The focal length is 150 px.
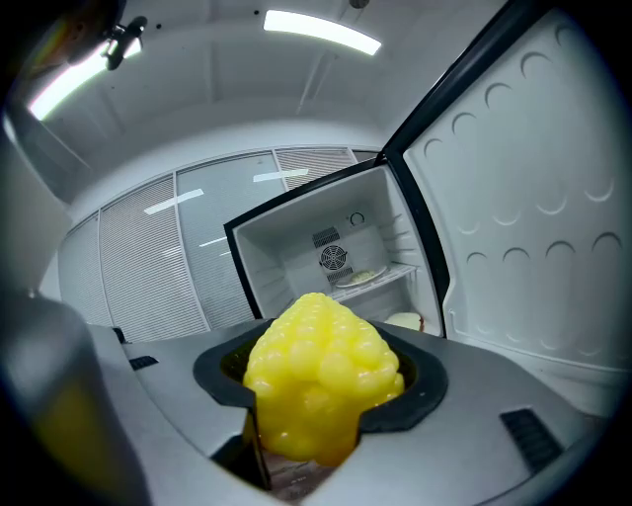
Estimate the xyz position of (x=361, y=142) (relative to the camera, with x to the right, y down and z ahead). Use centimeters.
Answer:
(67.1, -160.0, 190.9)

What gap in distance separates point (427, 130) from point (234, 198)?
4.819ft

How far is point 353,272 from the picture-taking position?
48.0 centimetres

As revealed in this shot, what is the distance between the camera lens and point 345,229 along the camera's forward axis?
1.578 ft

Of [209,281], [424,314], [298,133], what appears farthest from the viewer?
[298,133]

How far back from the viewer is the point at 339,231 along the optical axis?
48.3cm

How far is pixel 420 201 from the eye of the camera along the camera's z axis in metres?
0.21

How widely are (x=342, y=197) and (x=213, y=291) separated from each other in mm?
1260

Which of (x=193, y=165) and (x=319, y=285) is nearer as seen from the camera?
(x=319, y=285)

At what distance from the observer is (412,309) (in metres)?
0.39

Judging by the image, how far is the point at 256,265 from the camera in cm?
34.8

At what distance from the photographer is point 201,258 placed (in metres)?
1.08

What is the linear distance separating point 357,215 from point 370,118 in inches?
112.88

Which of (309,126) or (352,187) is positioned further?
(309,126)

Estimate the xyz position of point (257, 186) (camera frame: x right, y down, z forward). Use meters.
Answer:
(-0.586, -0.619, 1.339)

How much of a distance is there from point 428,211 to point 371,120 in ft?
9.90

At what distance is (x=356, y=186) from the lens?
32.2cm
